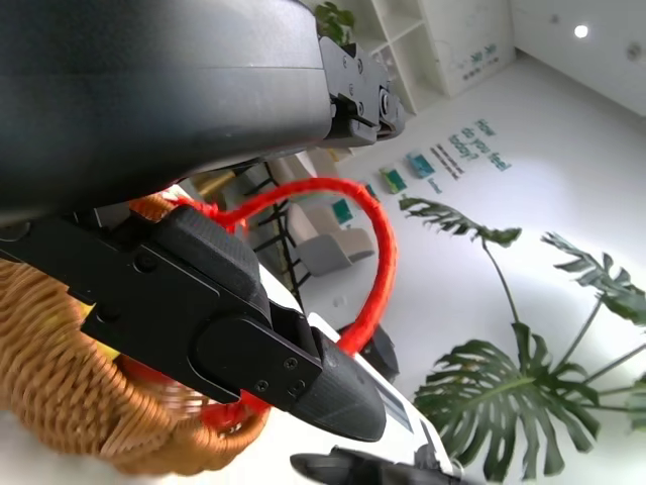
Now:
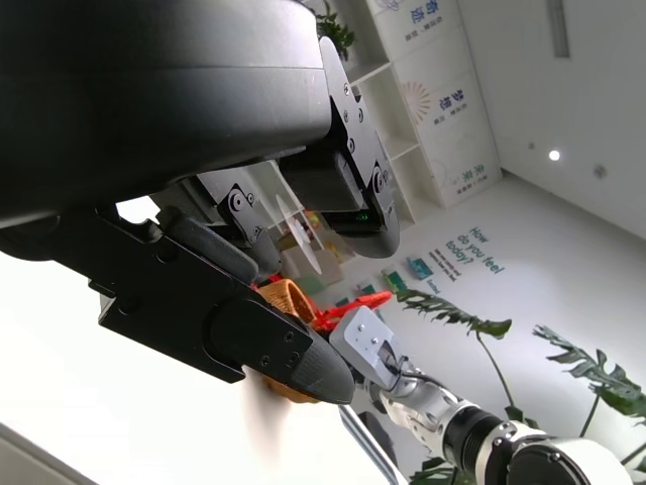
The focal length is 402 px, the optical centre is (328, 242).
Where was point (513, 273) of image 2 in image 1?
[520, 171]
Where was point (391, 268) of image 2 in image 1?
[390, 166]
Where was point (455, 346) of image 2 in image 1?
[456, 248]
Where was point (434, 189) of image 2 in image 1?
[438, 75]
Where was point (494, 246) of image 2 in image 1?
[501, 140]
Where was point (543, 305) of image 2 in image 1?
[550, 205]
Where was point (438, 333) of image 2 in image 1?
[439, 235]
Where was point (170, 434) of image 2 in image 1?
out of view
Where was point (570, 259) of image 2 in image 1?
[584, 154]
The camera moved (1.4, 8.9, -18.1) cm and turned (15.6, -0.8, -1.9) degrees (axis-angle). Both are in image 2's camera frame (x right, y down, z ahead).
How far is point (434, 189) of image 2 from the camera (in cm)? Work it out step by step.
Match in image 1: (438, 75)
Lens distortion: small
With the camera's turn undone = (438, 75) rotated by (-15.6, 0.8, 1.9) degrees = (440, 196)
Shift in y = 196 - 189 = 7 px, too small to triangulate
Estimated depth ≈ 421.6 cm
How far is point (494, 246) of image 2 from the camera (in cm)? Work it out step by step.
Match in image 1: (501, 140)
Lens distortion: small
With the camera's turn undone = (501, 140) rotated by (-15.6, 0.8, 1.9) degrees = (504, 257)
Shift in y = 257 - 246 = 11 px
Pixels from centre = 257 - 242 = 15 px
Depth = (focal length · move down - pixels from centre · move ahead) / shift = (402 · 8.9 - 15 · (-18.1)) / 11 = (3577.8 - (-271.5)) / 11 = 3849.3 / 11 = 349.9 cm
